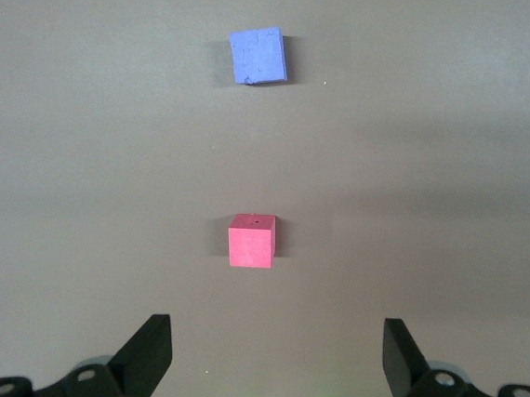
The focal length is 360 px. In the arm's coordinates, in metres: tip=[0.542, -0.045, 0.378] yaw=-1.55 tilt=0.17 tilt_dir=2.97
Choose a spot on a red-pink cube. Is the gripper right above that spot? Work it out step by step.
Red-pink cube: pixel (251, 230)
Going straight down, the gripper lands at: (301, 179)
Gap right in the image ≈ -0.069 m
Gap up in the image ≈ -0.060 m
Image right, in the arm's axes = (cos(yaw), sin(yaw)) = (cos(-1.55), sin(-1.55)) = (0.021, -1.000)
Image up, in the arm's axes = (-sin(yaw), cos(yaw)) = (1.000, 0.021)
Move = gap right · image right + gap up · image up = -0.069 · (0.021, -1.000) + (-0.060) · (1.000, 0.021) = (-0.061, 0.068) m
New position = tip + move = (0.542, -0.045) + (-0.061, 0.068) = (0.481, 0.023) m
Distance to move = √((-0.061)² + 0.068²) = 0.091 m
Lined up (within 0.02 m)? 0.091 ≥ 0.02, so no
